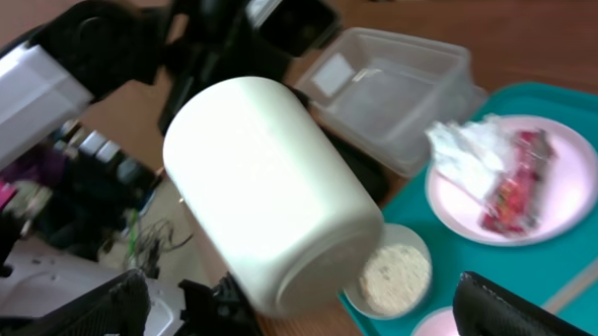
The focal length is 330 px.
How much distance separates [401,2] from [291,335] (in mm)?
801

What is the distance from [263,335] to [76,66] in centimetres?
44.9

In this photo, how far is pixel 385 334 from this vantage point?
0.41m

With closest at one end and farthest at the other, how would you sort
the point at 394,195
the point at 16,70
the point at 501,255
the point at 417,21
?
the point at 16,70 < the point at 501,255 < the point at 394,195 < the point at 417,21

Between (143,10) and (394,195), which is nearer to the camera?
(143,10)

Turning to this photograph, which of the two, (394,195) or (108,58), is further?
(394,195)

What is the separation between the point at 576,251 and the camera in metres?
0.34

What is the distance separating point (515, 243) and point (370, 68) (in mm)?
485

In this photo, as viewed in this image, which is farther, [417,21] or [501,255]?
[417,21]

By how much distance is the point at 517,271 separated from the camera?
1.175 feet

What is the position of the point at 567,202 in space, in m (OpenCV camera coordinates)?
(0.296, 0.039, 0.358)

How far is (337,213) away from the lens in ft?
0.35

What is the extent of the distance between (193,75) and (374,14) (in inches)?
32.03

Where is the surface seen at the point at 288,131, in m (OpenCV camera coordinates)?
(-0.004, -0.014, 0.127)

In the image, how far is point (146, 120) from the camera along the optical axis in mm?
912

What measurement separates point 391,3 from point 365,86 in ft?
1.02

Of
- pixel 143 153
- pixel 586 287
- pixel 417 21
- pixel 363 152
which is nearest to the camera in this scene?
pixel 586 287

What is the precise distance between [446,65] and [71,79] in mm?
492

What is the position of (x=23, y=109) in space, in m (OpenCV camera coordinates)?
(-0.200, -0.042, 0.237)

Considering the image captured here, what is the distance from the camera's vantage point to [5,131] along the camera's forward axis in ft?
0.79

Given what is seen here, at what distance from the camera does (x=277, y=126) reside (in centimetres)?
12.7

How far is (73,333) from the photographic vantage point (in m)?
0.07

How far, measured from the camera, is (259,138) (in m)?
0.12
